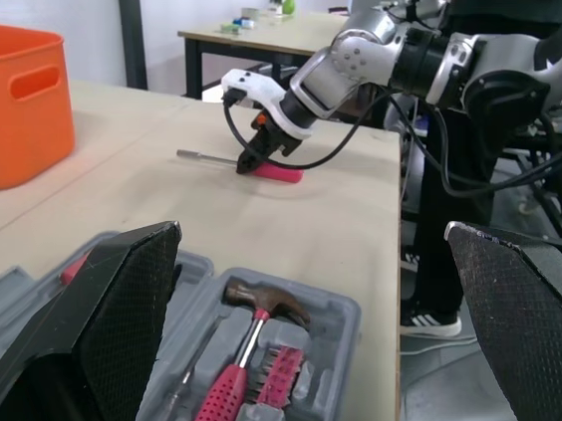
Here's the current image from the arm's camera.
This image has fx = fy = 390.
| camera range to pixel 318,194 | 49.0 centimetres |
| pixel 393,68 distance to camera | 37.3 centimetres |
| distance from camera to pixel 506,365 | 7.7 centimetres |
| closest between pixel 69,117 and pixel 558,291 | pixel 558,291 |
